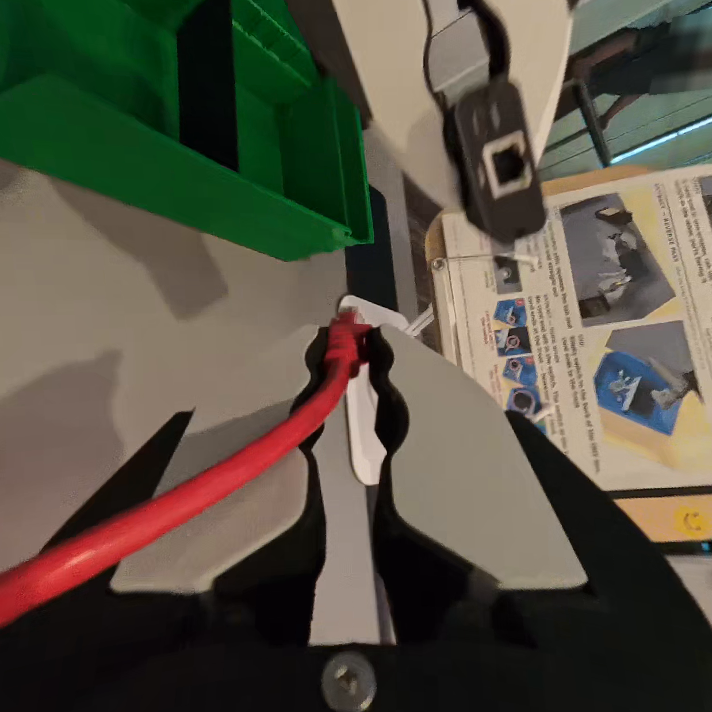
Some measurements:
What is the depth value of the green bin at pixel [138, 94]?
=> 38.3 centimetres
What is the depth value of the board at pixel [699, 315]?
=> 40.2 centimetres
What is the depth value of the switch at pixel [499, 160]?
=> 16.2 centimetres
